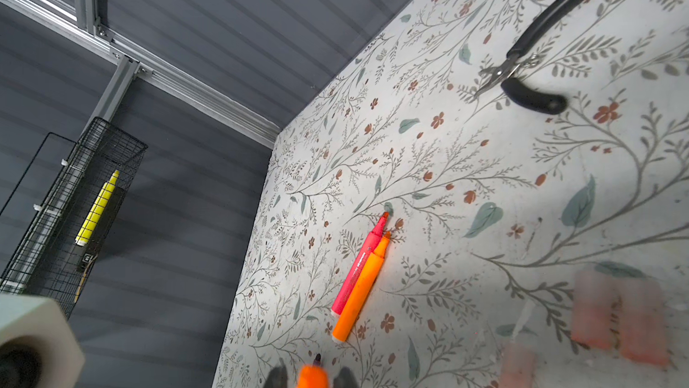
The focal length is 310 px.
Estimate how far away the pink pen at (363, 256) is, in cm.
32.3
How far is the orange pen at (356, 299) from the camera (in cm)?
30.7
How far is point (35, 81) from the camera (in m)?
0.606
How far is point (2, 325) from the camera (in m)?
0.076
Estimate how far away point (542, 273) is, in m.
0.195
